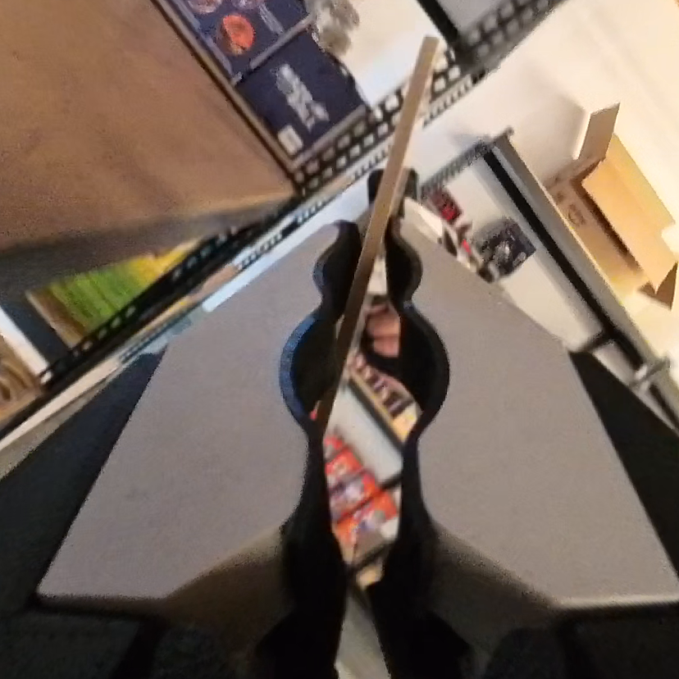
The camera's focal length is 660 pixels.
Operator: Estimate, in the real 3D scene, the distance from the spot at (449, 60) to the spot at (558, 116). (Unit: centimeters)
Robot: Somewhere around 250.8 cm.
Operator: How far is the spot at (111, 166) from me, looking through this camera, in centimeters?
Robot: Its depth is about 40.3 cm.
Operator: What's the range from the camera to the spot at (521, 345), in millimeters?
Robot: 96 mm from the camera.
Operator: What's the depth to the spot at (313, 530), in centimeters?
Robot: Approximately 7.4 cm.
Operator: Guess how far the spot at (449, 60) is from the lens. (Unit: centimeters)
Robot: That's 92.9 cm.
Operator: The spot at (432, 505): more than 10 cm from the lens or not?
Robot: No.
